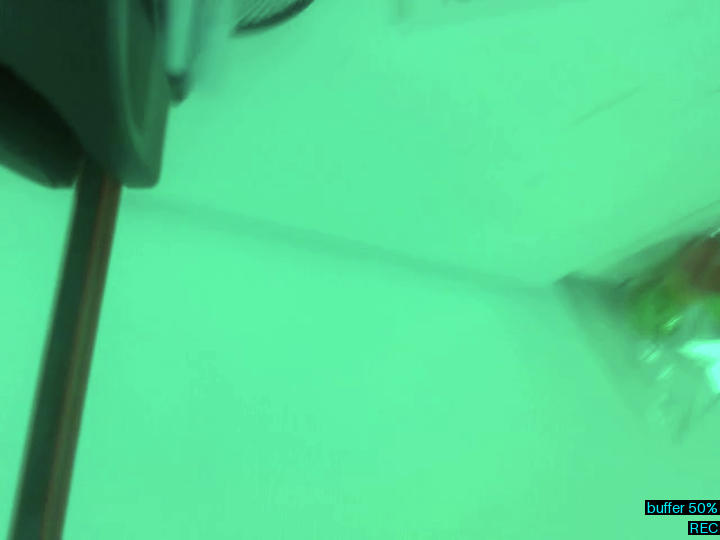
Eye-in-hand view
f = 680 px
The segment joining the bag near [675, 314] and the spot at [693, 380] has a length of 4.1 inches.
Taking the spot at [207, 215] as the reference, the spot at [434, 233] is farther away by 5.6 inches.
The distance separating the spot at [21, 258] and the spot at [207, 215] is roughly 7.0 inches.
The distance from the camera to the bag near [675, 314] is 40.1 inches.
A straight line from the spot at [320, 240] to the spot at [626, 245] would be 18.4 inches long.
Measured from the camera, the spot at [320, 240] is 29.8 inches away.
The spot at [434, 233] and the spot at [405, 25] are 14.3 inches apart.
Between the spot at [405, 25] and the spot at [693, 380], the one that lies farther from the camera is the spot at [693, 380].
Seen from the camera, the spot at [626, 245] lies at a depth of 38.1 inches.
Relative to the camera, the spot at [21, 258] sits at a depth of 21.7 inches.
